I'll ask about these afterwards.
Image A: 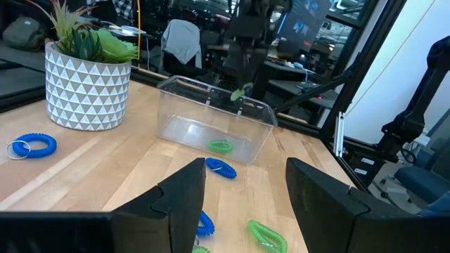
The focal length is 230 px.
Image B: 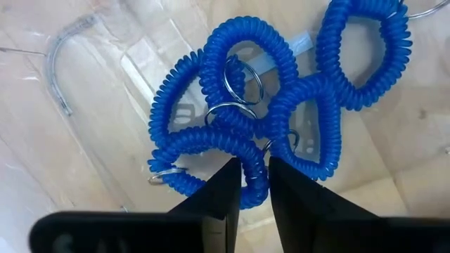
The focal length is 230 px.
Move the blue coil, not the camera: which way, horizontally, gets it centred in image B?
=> Left.
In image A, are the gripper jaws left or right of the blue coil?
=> Right.
